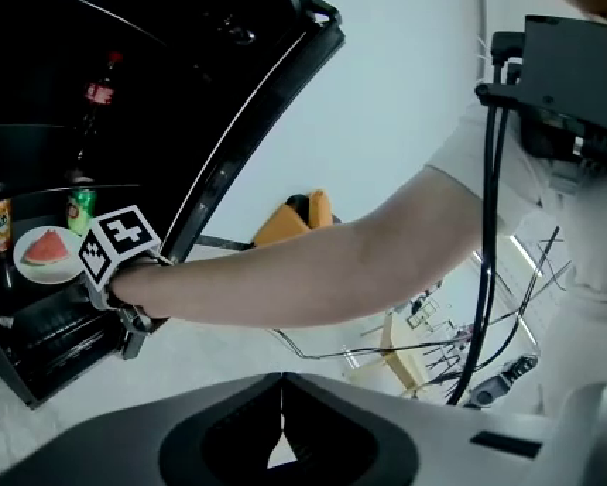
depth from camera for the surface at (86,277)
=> 17.8 cm
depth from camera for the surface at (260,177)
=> 121.9 cm
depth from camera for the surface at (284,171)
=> 128.9 cm
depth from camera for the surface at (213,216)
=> 122.4 cm
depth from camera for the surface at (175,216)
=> 36.7 cm
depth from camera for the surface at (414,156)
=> 197.6 cm
